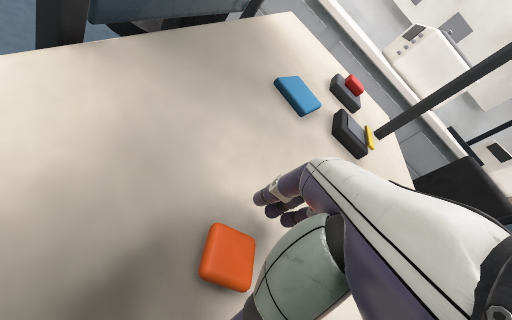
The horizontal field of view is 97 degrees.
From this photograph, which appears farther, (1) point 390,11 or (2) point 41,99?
(1) point 390,11

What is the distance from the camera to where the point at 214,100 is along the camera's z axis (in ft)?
0.960

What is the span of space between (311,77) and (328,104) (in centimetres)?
10.0

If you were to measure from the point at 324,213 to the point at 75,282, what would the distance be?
0.139 m

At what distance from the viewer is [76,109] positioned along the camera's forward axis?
0.574ft

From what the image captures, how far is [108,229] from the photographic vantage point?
146 mm

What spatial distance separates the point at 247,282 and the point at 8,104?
20.5 centimetres

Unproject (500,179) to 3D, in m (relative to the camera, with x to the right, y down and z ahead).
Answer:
(2.098, 0.167, 1.934)

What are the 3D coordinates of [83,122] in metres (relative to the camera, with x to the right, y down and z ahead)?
(-0.132, -0.029, 0.173)

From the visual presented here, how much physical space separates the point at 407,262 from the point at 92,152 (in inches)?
7.64

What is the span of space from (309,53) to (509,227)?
850 mm

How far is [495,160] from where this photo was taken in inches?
78.06

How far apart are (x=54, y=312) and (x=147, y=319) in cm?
4.6

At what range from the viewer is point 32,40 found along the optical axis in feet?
3.434

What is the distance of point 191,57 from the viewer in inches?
12.33

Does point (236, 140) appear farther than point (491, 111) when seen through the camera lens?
No

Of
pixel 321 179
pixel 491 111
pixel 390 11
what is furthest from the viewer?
pixel 491 111

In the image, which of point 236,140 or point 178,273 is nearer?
point 178,273

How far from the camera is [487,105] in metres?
2.405

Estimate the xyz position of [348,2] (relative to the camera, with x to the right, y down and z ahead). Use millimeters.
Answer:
(977, -1663, 2380)

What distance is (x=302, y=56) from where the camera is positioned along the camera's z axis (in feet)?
2.295

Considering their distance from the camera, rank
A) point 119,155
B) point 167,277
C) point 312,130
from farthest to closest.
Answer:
point 312,130
point 119,155
point 167,277

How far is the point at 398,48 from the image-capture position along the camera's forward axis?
1770mm
